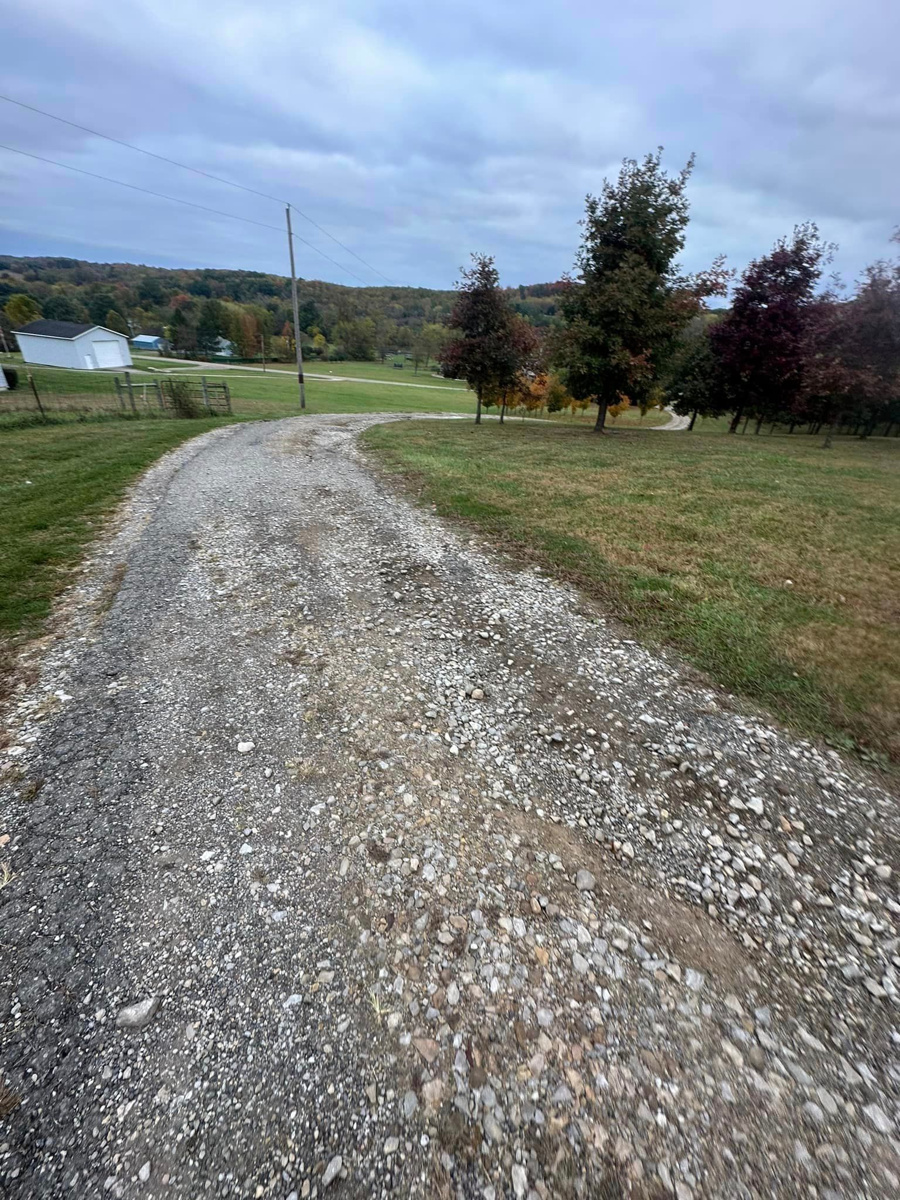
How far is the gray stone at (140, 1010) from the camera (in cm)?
234.4
